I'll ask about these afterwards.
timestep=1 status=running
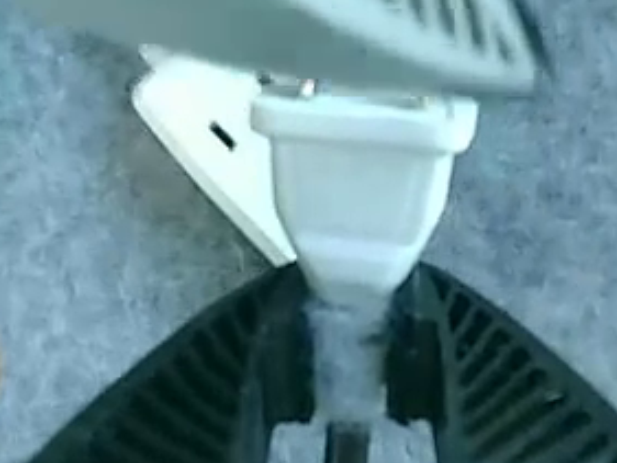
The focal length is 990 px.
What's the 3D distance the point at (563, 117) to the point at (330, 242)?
Approximately 9.4 centimeters.
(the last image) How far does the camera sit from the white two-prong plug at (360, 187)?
Approximately 11.0 centimeters.
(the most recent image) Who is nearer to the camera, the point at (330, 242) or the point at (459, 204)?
The point at (330, 242).
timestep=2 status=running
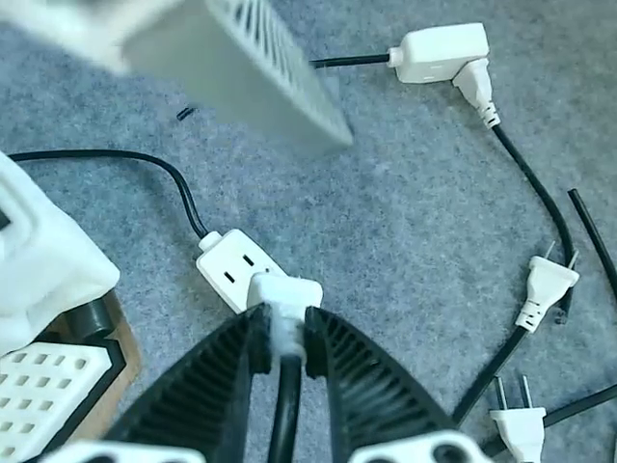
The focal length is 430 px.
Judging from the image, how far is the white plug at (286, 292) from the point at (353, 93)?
Approximately 17.0 centimeters.
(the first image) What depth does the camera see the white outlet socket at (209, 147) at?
Approximately 17.8 centimeters.
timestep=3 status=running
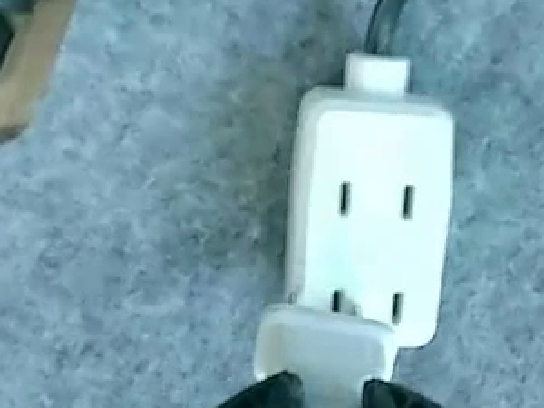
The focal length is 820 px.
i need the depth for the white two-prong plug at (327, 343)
Approximately 13.2 centimeters.
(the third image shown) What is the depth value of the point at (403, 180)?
Approximately 14.6 centimeters.
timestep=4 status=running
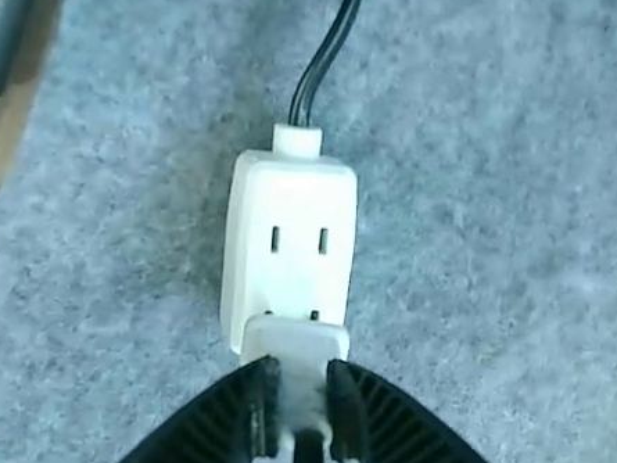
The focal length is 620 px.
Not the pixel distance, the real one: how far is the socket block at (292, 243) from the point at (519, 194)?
Approximately 7.3 centimeters.
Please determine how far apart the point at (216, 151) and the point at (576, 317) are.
Approximately 12.0 centimeters.
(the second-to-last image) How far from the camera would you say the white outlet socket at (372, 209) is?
Approximately 14.7 centimeters.
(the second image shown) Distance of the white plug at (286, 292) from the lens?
Approximately 13.1 centimeters.
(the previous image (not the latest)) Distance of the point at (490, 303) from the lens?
Approximately 17.8 centimeters.
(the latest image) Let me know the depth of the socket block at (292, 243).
Approximately 14.2 centimeters.
